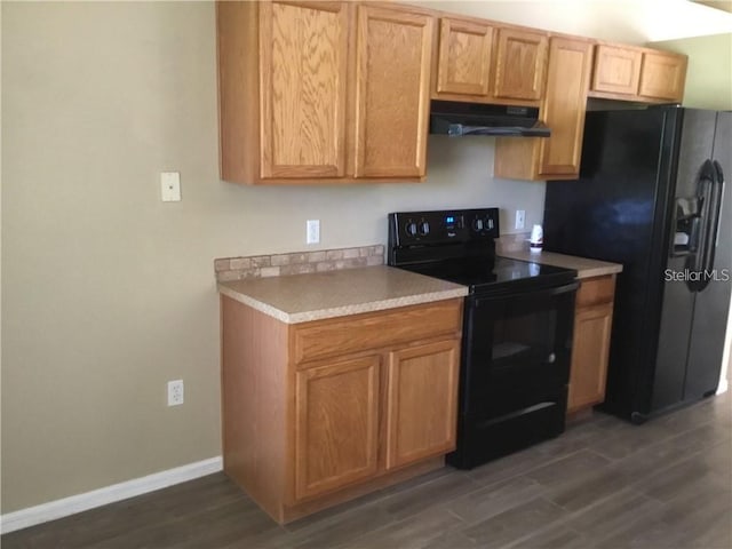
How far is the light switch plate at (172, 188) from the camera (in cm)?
255.9
